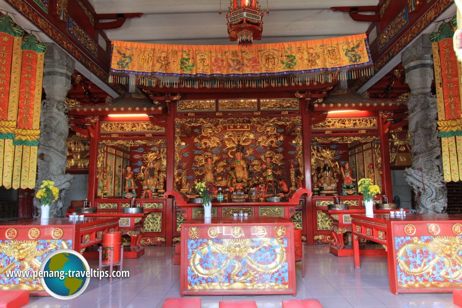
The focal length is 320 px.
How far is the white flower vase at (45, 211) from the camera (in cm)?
425.8
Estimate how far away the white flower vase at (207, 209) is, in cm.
434.0
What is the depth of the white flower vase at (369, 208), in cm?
454.3
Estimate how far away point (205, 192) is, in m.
4.426
